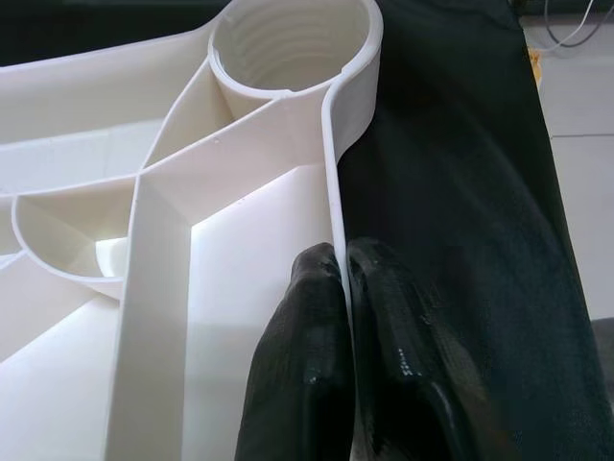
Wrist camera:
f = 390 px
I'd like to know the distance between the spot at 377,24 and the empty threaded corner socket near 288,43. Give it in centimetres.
That's roughly 4.3 centimetres.
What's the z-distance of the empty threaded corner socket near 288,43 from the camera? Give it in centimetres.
Looks like 16.5 centimetres.
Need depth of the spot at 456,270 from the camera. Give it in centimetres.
That's 12.7 centimetres.
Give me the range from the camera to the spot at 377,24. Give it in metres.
Estimated at 0.139 metres.
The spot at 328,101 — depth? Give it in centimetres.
Its depth is about 11.8 centimetres.
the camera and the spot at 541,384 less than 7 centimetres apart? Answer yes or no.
No.
